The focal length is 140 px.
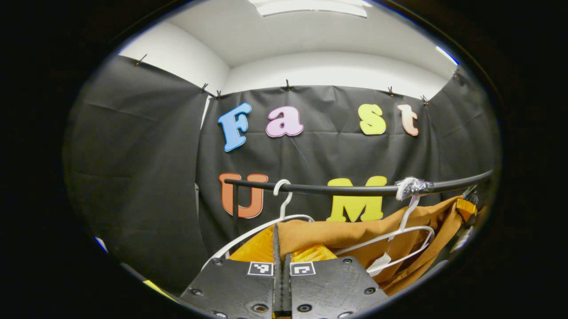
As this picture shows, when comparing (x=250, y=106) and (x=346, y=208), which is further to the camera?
(x=250, y=106)

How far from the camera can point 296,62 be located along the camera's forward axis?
1.206 m

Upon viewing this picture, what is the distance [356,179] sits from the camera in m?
0.618

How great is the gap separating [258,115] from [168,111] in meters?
0.550

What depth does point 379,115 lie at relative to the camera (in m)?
0.643

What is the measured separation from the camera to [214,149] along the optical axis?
0.769m

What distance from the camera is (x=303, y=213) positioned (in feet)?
2.029

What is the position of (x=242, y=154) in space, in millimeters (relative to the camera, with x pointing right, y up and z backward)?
(-223, 51, -755)

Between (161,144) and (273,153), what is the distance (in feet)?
2.025

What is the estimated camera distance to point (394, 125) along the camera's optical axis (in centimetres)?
61.3

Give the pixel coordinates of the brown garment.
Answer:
[355, 232]

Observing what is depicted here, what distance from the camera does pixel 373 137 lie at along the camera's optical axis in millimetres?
634

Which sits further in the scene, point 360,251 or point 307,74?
point 307,74

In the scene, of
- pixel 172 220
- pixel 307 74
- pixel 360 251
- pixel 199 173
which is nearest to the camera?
pixel 360 251

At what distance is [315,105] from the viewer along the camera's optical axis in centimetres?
73.6

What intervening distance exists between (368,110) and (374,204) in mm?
590

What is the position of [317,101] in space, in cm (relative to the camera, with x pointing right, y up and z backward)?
(19.8, 40.3, -73.5)

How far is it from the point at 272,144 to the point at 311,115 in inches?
10.98
